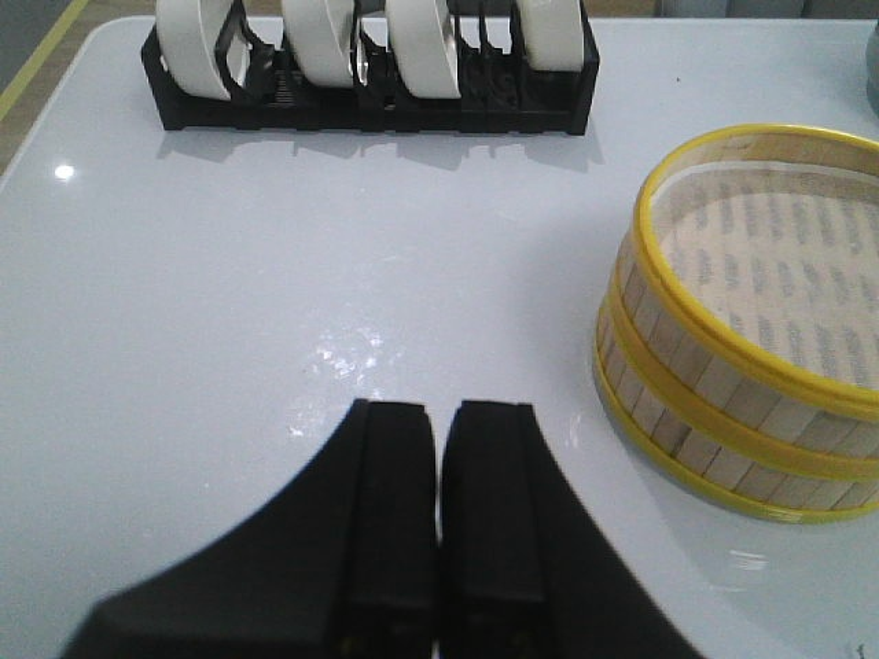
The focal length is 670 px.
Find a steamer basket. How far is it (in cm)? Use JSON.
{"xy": [736, 337], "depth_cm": 32.3}
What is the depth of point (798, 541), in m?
0.393
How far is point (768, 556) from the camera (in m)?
0.387
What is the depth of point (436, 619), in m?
0.073
